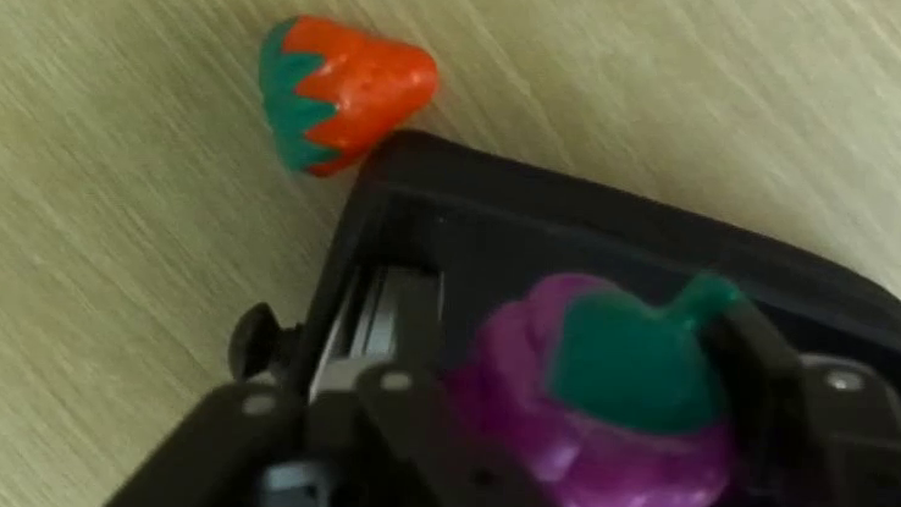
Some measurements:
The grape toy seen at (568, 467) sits 13.2 cm from the camera.
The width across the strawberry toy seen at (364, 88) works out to 4.1 cm.
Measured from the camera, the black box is 26.1 cm away.
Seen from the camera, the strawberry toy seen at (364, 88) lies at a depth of 23.7 cm.
